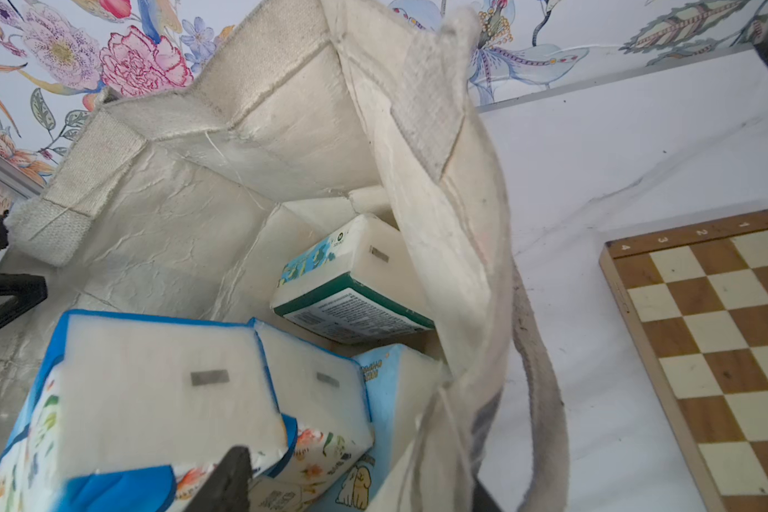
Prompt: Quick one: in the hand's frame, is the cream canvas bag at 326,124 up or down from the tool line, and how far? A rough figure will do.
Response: Up by 6 cm.

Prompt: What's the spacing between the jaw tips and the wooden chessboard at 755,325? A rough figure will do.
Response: 32 cm.

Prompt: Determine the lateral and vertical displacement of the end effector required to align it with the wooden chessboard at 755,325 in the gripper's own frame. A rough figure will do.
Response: Right by 28 cm, down by 6 cm.

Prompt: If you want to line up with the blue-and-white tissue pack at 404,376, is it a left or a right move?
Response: Right.

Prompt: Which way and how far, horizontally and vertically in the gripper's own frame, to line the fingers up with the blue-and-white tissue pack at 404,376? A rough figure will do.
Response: Right by 4 cm, down by 7 cm.

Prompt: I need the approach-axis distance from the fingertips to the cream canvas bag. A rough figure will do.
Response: 15 cm.

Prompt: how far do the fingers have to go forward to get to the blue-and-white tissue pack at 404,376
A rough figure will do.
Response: 11 cm.

